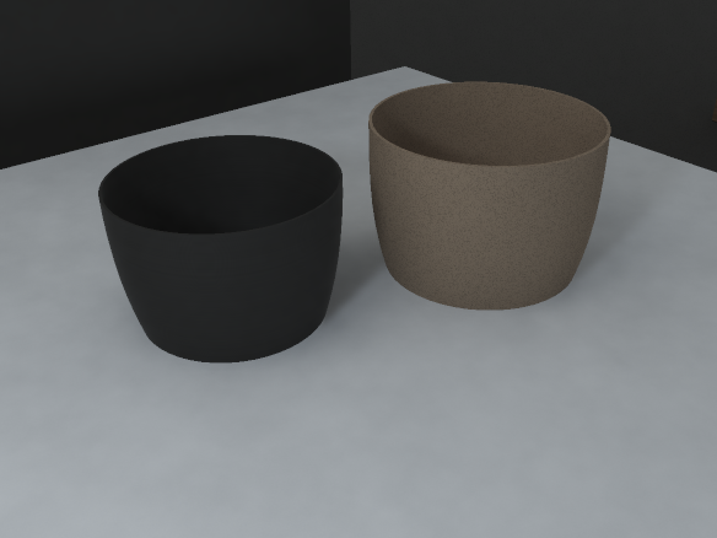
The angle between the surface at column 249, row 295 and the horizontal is 83°.
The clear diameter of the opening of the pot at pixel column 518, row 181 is 7 inches.
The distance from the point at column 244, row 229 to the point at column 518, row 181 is 9 inches.
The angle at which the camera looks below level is 31°.
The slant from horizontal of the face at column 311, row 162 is 89°.
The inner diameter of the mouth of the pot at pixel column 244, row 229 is 6 inches.
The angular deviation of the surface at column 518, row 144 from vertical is 4°.
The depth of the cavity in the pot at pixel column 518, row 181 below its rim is 5 inches.
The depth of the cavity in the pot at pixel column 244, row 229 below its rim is 4 inches.
